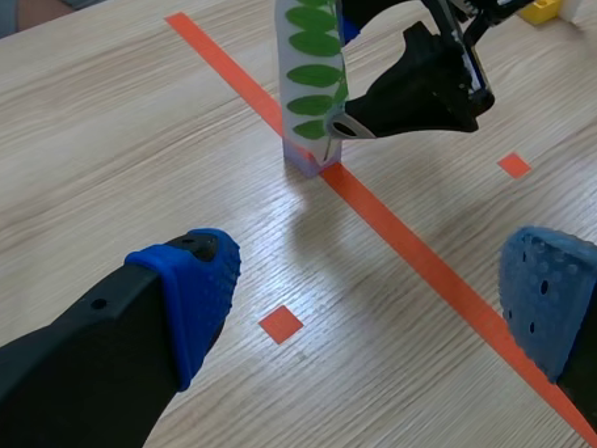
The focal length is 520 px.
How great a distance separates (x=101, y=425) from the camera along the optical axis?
86 millimetres

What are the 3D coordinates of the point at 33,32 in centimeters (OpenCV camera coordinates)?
(-24.9, -18.1, 49.9)

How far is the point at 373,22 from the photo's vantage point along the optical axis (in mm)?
500

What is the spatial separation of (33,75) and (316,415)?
38.2 cm

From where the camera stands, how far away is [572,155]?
395 millimetres

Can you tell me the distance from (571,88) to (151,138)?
1.184 feet

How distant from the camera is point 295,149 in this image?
0.372 meters

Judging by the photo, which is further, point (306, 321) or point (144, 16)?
point (144, 16)

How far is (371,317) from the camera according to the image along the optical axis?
12.62 inches

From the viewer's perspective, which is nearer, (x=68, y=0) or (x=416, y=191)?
(x=416, y=191)

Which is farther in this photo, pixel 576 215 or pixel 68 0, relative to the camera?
pixel 68 0

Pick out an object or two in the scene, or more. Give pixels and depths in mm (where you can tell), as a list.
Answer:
- card (305, 51): 301 mm
- yellow block (545, 7)

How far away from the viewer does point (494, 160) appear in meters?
0.394

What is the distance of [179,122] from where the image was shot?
425 millimetres

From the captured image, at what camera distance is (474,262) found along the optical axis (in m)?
0.341

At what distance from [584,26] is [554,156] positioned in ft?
0.620

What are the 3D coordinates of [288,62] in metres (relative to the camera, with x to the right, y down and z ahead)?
(-0.006, -0.096, 0.307)

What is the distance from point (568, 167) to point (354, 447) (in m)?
0.269
